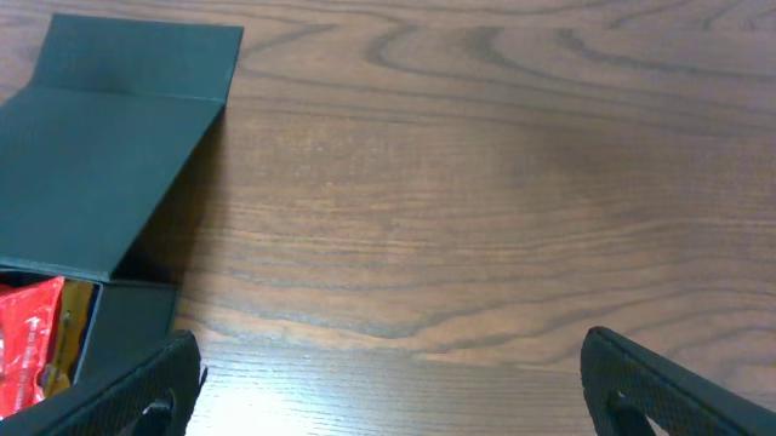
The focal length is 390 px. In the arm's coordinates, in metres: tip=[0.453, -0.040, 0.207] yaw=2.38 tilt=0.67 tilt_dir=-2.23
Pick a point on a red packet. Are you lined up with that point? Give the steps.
Red packet: at (28, 303)
Spot straight below the gripper: (407, 326)
Error right in the picture ~ -0.239 m
Error up in the picture ~ 0.013 m
Picture right, in the arm's axes = (cos(yaw), sin(yaw)) = (cos(2.38), sin(2.38)) = (-0.724, 0.690)
Picture up, in the arm's axes = (-sin(yaw), cos(yaw)) = (-0.690, -0.724)
Move = error right * picture right + error up * picture up = -0.239 * (-0.724, 0.690) + 0.013 * (-0.690, -0.724) = (0.164, -0.174) m
Goal = tip + move = (0.453, -0.040) + (0.164, -0.174) = (0.617, -0.214) m
Length of the move = sqrt(0.164**2 + (-0.174)**2) = 0.239 m
Lined up (within 0.02 m)? 0.239 >= 0.02, so no
